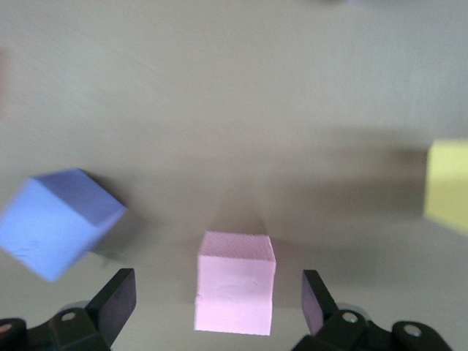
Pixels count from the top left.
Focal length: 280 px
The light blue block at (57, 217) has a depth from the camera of 21.0 cm.
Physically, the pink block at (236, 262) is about 8.0 cm in length.
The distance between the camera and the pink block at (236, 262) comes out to 21.5 cm.
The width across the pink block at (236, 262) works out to 5.6 cm.
